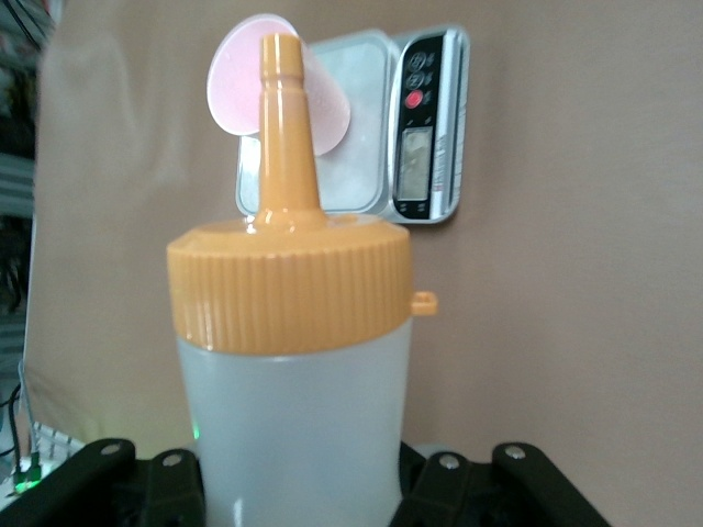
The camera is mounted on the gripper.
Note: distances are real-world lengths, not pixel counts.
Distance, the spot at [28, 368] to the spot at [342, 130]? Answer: Around 0.613 metres, point to point.
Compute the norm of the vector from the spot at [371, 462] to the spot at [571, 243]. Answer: Estimated: 0.244 metres.
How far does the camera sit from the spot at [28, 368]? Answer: About 0.621 metres.
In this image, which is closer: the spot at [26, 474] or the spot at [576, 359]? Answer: Closer: the spot at [576, 359]
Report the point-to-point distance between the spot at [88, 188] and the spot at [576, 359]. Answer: Roughly 0.602 metres.
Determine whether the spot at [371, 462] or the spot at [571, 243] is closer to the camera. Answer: The spot at [371, 462] is closer to the camera.
